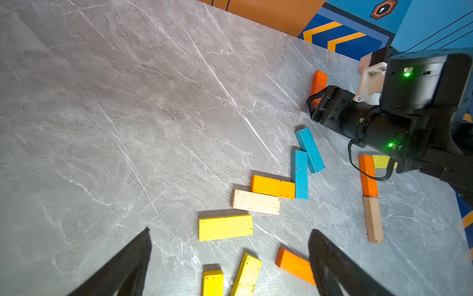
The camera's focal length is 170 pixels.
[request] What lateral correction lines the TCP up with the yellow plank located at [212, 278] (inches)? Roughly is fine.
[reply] My estimate is 1 in left.
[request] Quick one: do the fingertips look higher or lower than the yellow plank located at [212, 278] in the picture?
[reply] The fingertips are higher in the picture.
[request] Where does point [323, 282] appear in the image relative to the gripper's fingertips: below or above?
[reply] Point [323, 282] appears below the gripper's fingertips in the image.
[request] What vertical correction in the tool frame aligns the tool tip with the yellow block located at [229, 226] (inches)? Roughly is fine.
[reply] It's 5 in down.
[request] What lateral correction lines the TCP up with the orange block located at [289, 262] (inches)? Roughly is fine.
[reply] My estimate is 4 in right.
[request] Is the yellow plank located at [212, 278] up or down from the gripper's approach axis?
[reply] Shift down.
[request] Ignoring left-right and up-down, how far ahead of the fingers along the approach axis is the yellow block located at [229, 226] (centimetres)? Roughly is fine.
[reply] 12 cm more.
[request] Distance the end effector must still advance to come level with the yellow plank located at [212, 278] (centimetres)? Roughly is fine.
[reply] 7 cm.
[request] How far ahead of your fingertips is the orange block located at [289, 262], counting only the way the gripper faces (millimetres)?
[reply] 105 mm forward.
